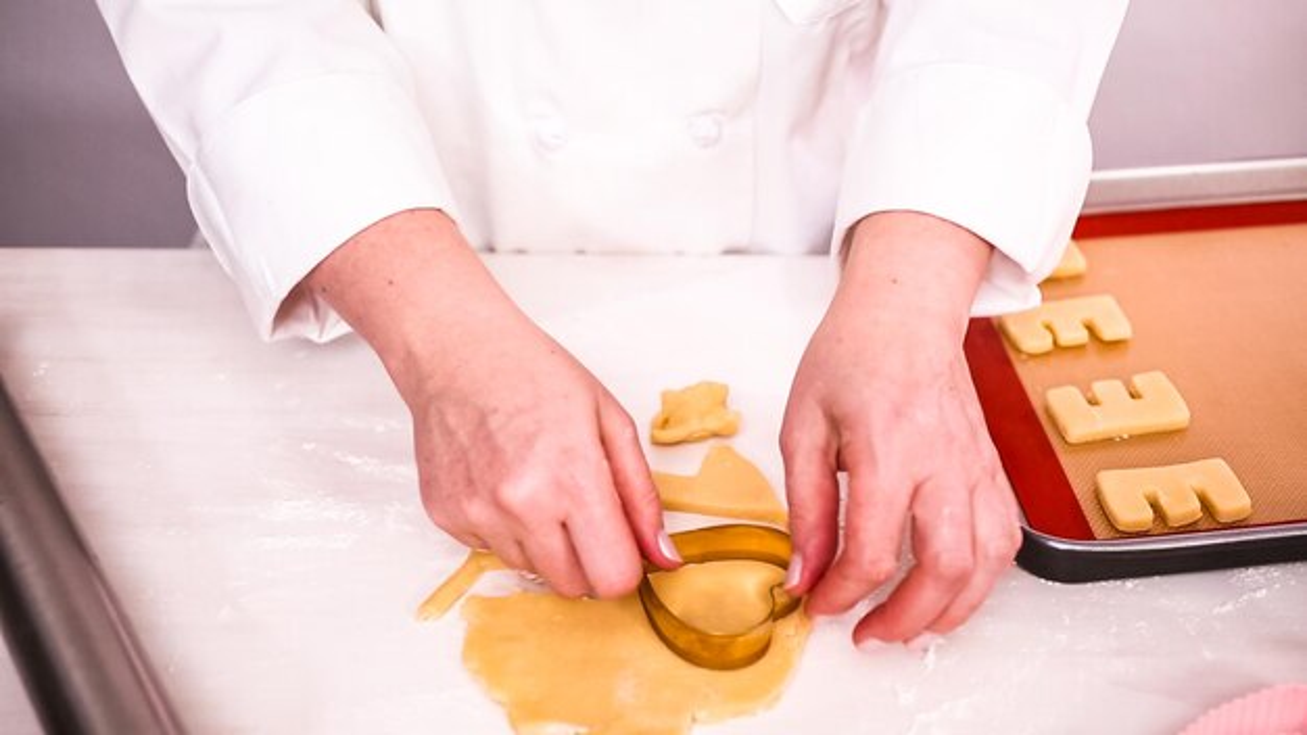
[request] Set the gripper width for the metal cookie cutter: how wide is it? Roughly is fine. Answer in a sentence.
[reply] I'd estimate 6 cm.
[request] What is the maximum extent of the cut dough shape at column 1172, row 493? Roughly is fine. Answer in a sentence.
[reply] I'd say 7 cm.
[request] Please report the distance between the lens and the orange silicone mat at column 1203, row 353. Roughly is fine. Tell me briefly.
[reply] About 89 cm.
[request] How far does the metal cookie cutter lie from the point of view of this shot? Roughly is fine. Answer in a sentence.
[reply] That's 79 cm.
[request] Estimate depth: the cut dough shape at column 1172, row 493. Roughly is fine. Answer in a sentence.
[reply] The depth is 80 cm.
